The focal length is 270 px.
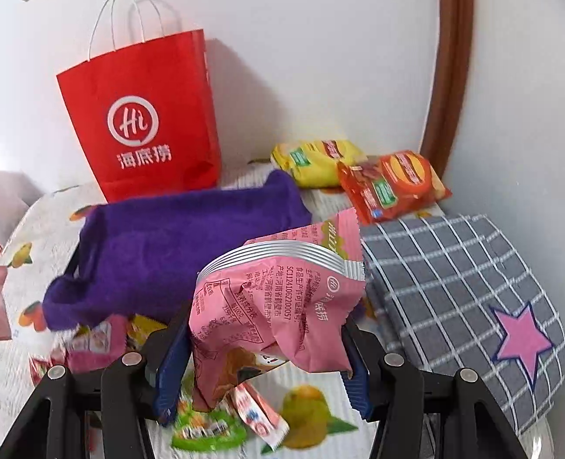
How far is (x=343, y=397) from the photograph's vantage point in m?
0.21

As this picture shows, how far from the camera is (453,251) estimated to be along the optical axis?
1.025 feet

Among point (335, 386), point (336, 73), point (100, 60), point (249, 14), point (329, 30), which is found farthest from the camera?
point (336, 73)

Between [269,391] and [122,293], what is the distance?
8.34 inches

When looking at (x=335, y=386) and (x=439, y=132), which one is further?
(x=439, y=132)

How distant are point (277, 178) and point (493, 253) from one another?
1.146ft

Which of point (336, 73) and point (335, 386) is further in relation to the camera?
point (336, 73)

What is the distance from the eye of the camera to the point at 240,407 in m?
0.18

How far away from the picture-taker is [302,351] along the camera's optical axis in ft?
0.27

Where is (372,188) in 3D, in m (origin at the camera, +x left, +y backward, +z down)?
(-0.133, -0.378, -0.061)

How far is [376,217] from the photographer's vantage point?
1.210ft

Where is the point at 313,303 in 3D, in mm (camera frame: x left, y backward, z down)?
(-11, -89, 25)

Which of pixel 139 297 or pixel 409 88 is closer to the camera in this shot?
pixel 139 297

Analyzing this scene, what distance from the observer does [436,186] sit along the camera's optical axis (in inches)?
15.73

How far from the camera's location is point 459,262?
0.30 metres

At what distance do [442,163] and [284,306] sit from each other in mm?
614

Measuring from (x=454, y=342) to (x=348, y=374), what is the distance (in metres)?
0.21

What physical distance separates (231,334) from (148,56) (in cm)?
36.1

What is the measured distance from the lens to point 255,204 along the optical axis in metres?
0.39

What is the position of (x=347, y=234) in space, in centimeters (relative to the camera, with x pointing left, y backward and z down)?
(-2.5, -10.2, 0.2)

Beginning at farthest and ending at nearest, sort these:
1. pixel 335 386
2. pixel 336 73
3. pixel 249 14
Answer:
1. pixel 336 73
2. pixel 249 14
3. pixel 335 386

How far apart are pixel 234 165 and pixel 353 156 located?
23.1 cm

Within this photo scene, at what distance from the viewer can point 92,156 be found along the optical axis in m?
0.36
